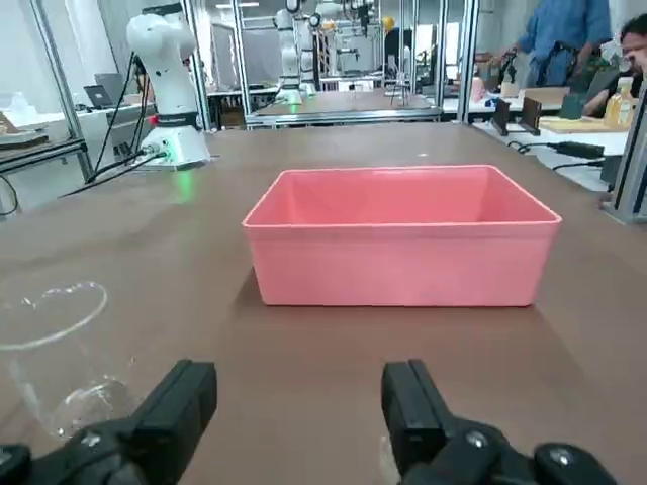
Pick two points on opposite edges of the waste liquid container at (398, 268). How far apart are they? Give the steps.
Real size ≈ 30.3 cm
Edge pixels: (247, 235), (554, 235)
Apparent size = 554 - 247 = 307 px
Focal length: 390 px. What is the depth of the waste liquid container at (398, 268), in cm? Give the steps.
Distance from the camera = focal length * real size / apparent size = 390 * 30.3 / 307 = 38.5 cm
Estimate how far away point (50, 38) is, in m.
1.674
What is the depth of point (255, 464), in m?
0.268
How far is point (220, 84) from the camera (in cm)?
572.3
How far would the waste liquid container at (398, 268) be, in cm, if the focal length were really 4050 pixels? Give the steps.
Distance from the camera = focal length * real size / apparent size = 4050 * 30.3 / 307 = 399.7 cm
